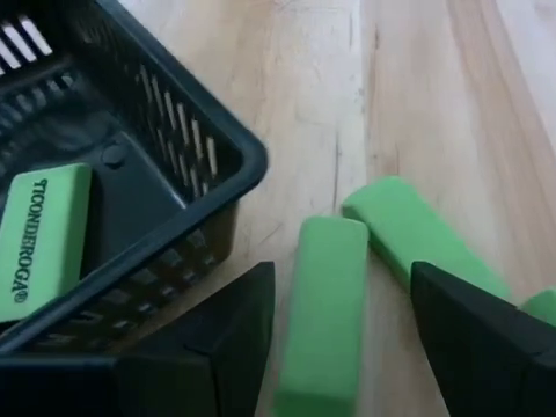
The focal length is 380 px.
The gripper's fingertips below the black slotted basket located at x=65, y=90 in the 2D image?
yes

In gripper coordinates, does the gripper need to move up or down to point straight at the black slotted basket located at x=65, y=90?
up

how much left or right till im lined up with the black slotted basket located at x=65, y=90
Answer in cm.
11.4 cm left

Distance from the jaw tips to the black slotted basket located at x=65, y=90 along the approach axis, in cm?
around 6.9 cm

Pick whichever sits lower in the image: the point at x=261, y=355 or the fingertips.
the point at x=261, y=355

